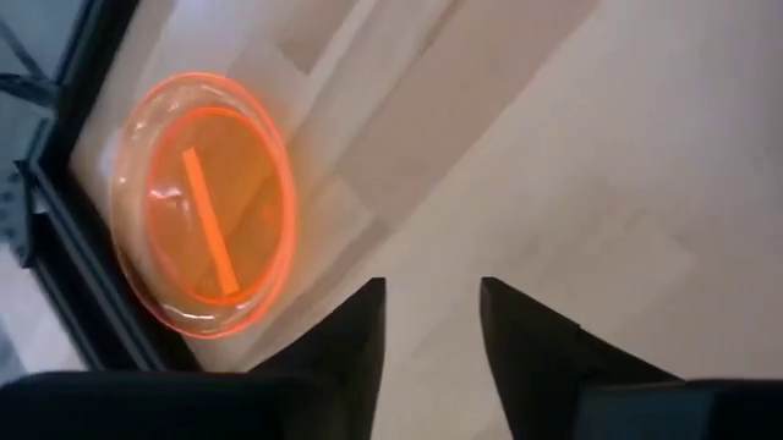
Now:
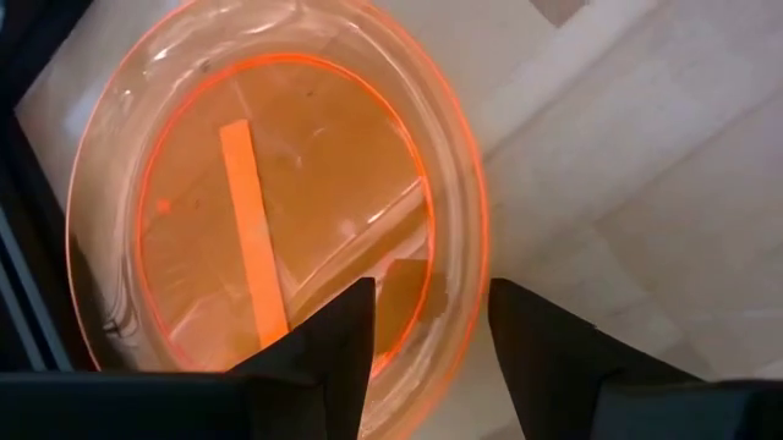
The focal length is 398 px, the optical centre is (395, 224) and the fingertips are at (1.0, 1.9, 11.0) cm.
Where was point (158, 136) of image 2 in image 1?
[151, 164]
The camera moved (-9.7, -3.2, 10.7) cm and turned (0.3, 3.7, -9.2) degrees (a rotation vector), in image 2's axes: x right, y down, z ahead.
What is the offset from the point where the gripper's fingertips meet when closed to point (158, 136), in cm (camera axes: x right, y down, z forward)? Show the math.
Same point in image 1: (151, 164)
Lens distortion: too large to triangulate
Depth ≈ 16.5 cm
Right of the camera = (x − centre x) × depth ÷ focal length = (158 − 395) × 16.5 ÷ 398 = -9.8 cm
Down from the camera = (y − centre y) × depth ÷ focal length = (136 − 224) × 16.5 ÷ 398 = -3.6 cm
From the fingertips = (right, down, depth) − fingertips = (-9.8, -3.6, 16.5) − (1.0, 1.9, 11.0) = (-10.8, -5.5, 5.5) cm
If I closed now, would that point be between the fingertips? no
